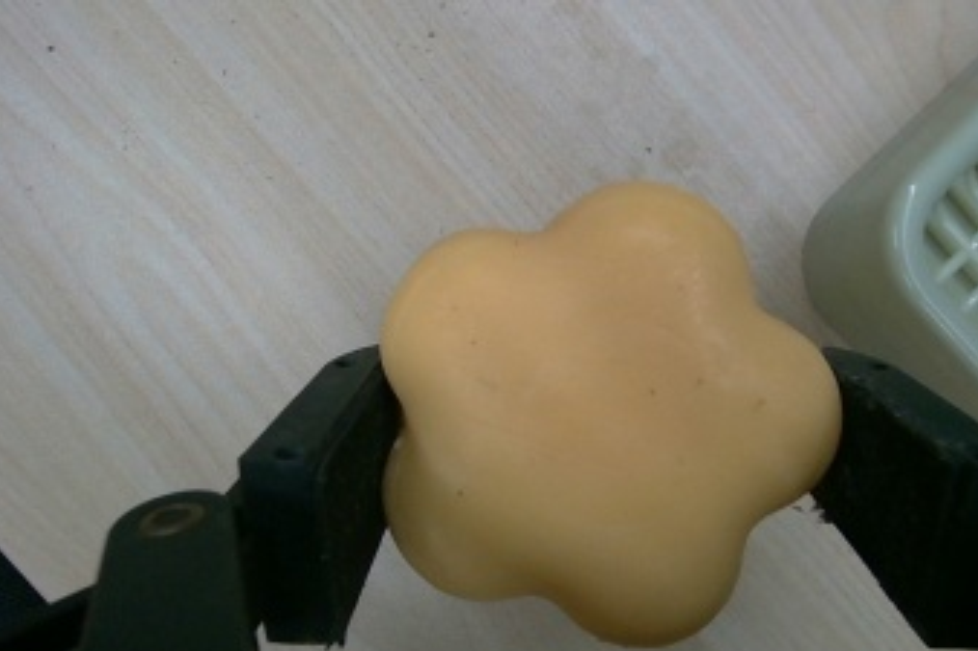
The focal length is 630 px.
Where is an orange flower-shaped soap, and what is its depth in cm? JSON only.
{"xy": [620, 406], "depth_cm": 7.4}
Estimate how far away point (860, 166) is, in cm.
15.2
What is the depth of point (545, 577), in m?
0.075
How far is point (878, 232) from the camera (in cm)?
12.2
